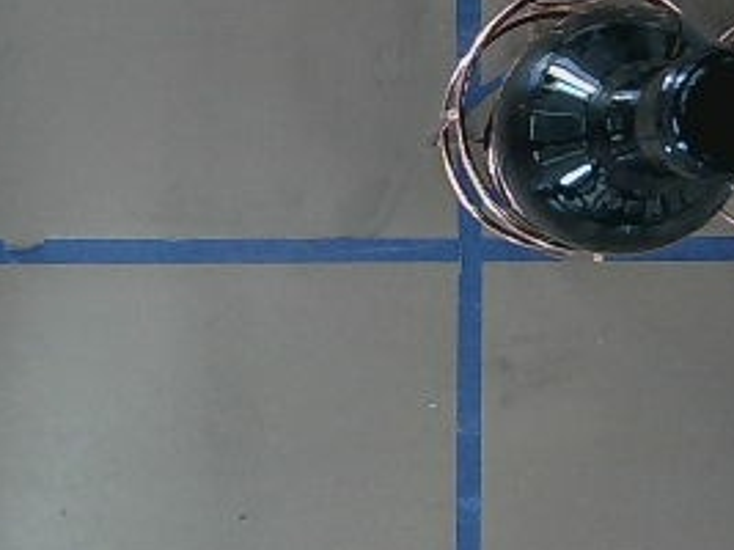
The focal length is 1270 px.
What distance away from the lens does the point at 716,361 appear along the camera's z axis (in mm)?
519

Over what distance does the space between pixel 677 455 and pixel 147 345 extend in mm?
221

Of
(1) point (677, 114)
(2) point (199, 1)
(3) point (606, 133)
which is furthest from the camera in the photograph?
(2) point (199, 1)

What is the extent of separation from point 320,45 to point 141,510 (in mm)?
203

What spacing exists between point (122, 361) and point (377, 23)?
0.173 metres

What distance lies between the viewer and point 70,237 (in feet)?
1.693

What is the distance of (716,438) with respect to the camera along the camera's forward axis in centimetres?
52.1

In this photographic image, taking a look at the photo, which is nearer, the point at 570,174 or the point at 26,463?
the point at 570,174

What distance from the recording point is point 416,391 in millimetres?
520

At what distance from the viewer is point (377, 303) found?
51.8 centimetres

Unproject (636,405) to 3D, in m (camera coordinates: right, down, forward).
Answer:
(0.110, 0.053, 0.520)

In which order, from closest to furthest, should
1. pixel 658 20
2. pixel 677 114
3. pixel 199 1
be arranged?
pixel 677 114 → pixel 658 20 → pixel 199 1

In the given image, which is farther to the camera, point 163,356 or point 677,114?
point 163,356

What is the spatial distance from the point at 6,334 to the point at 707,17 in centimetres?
31.2

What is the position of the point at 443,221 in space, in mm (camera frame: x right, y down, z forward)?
(31, -22, 517)

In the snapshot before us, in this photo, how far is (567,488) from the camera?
52.2cm

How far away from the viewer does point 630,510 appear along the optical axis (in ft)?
1.713

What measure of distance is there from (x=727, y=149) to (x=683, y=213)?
0.291 feet

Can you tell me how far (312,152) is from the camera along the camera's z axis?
0.515 meters

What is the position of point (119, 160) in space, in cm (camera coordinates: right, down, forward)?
(-10.1, -4.7, 51.5)

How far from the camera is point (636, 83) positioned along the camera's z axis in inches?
12.67

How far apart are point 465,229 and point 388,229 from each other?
3.1 centimetres
